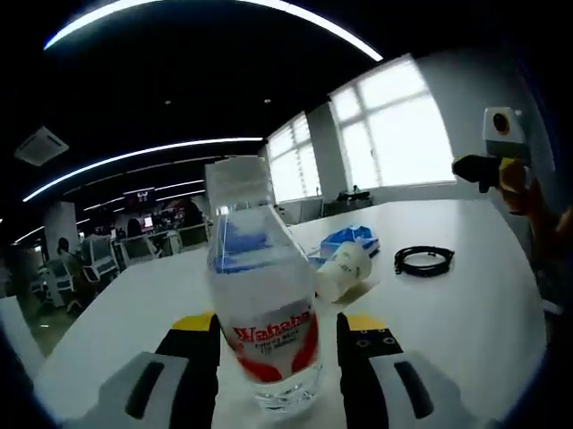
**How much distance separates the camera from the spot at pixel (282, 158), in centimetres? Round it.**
Roughly 424 centimetres.

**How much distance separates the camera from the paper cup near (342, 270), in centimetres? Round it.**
Roughly 26 centimetres.

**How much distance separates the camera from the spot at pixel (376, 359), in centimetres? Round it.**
Roughly 5 centimetres.

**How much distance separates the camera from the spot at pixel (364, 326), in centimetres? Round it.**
Roughly 8 centimetres.

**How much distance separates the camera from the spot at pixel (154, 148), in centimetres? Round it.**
Roughly 306 centimetres.

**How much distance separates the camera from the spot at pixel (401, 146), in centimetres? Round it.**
Roughly 195 centimetres.

